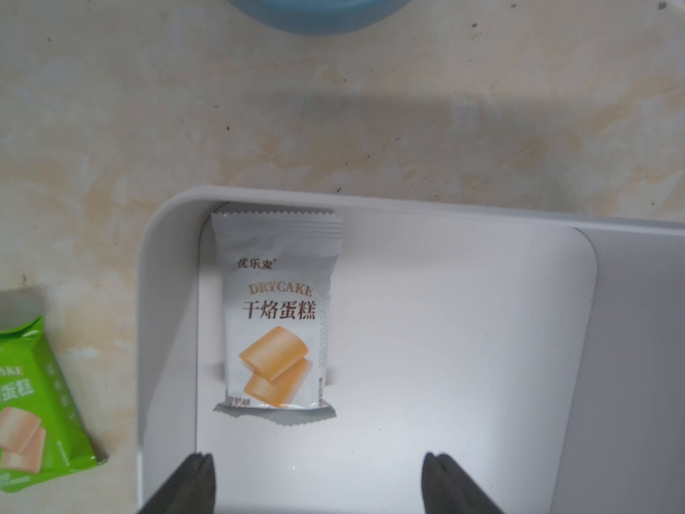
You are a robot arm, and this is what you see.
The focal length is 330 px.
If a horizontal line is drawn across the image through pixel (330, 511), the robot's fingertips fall above it.
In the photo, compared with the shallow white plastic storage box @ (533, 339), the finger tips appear lower.
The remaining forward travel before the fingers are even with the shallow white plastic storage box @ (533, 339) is 60mm.
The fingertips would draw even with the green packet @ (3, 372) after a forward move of 50mm.
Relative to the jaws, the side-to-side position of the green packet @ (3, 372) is 134mm to the left.
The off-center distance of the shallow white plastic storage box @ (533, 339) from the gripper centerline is 104mm to the right.
